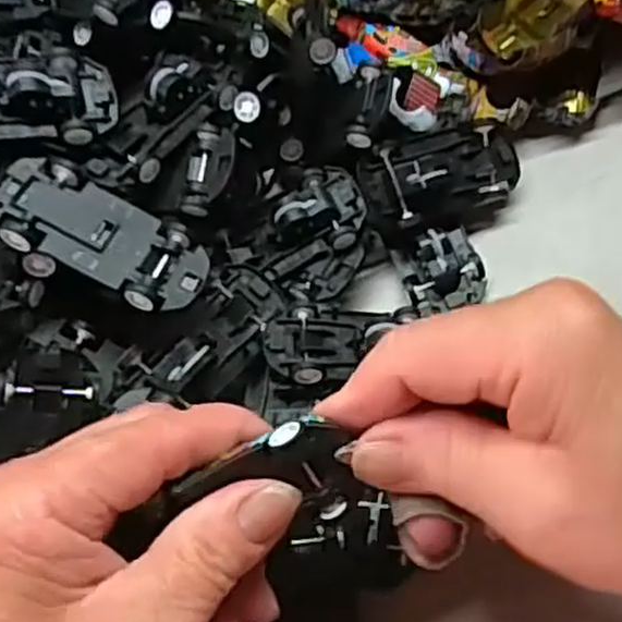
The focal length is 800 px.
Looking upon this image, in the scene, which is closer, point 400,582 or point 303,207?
point 400,582

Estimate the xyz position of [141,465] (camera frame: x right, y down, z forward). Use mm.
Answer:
(-40, 38, 202)

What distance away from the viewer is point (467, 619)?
25.5 centimetres

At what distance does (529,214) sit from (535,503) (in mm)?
161

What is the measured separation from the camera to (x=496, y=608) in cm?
25.4

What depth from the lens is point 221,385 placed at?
0.285 metres

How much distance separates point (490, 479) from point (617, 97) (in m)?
0.213

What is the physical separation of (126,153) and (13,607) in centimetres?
16.0

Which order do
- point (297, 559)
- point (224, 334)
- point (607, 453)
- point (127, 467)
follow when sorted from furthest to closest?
point (224, 334) → point (297, 559) → point (127, 467) → point (607, 453)

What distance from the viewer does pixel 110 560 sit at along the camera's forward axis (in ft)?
0.639

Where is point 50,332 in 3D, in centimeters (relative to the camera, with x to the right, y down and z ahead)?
(-8.3, 0.8, 28.2)

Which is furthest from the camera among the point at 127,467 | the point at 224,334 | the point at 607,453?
the point at 224,334

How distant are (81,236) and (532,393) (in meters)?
0.154

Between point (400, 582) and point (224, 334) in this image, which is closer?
point (400, 582)

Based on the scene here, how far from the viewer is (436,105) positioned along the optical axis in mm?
300

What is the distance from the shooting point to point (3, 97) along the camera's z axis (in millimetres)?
280

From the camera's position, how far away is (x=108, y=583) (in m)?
0.190

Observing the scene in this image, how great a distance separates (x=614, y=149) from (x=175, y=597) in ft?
0.802

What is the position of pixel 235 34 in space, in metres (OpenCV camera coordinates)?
(-0.025, -0.100, 0.311)

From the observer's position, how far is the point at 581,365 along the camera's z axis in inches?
6.69

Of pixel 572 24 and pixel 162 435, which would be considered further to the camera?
pixel 572 24

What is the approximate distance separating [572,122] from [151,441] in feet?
0.702

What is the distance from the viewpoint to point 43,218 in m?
0.265
